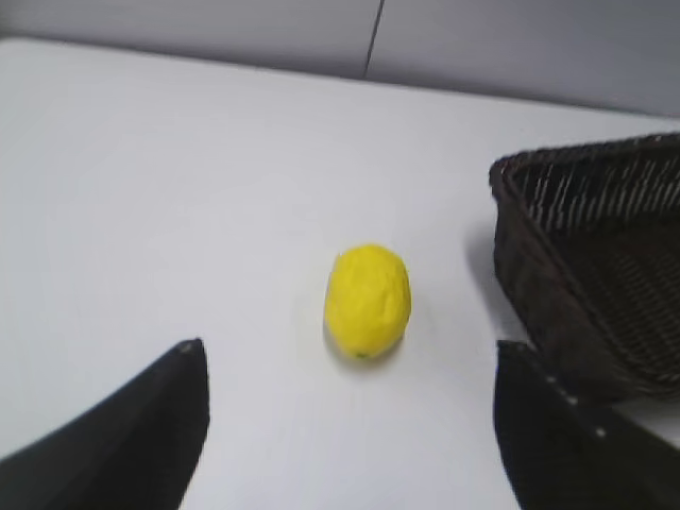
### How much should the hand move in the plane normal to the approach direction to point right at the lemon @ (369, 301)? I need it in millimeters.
12 millimeters right, 71 millimeters down

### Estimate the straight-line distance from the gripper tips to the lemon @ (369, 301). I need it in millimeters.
About 192 millimeters

